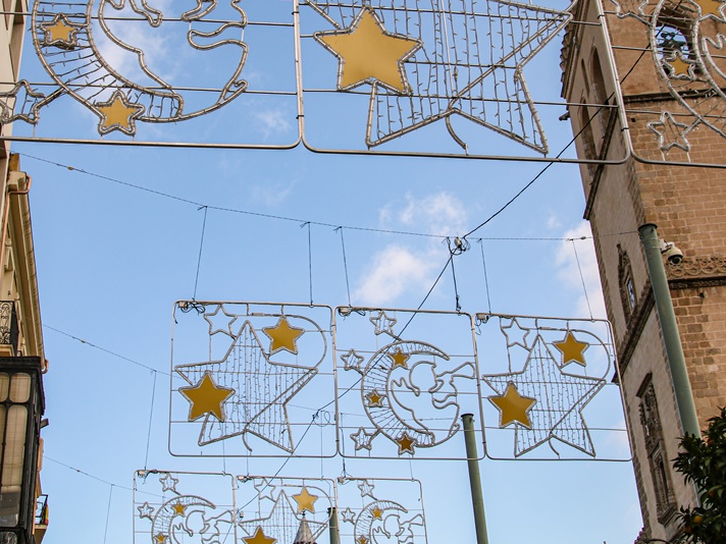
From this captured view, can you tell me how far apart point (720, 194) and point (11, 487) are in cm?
1716

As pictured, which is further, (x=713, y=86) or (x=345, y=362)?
(x=345, y=362)

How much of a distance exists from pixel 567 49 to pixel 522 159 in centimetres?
2425

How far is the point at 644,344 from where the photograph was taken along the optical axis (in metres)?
26.8

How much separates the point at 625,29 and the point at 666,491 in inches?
445

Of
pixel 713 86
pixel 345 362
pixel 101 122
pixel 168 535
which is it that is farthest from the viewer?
pixel 168 535

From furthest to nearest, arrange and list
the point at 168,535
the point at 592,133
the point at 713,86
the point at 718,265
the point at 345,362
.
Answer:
the point at 592,133, the point at 718,265, the point at 168,535, the point at 345,362, the point at 713,86

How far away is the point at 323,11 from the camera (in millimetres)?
9528

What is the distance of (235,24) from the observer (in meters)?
9.37

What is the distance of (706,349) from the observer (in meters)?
24.1

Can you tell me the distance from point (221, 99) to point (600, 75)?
73.2ft

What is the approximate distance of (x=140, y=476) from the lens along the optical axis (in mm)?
16648

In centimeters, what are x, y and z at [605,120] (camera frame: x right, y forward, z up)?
(637, 2928, 398)

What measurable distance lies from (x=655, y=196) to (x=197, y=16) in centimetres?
1849

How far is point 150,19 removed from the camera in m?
9.15

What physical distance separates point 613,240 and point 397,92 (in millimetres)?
21281

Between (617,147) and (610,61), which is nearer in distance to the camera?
(610,61)

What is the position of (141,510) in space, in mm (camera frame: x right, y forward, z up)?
(-3182, 16025, -3430)

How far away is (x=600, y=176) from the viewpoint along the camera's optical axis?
30.5 meters

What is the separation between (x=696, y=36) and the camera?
34.4 feet

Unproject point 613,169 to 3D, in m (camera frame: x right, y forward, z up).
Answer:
(6.51, 28.99, 2.67)

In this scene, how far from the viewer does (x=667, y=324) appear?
1174 cm

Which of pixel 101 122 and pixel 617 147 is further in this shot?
pixel 617 147
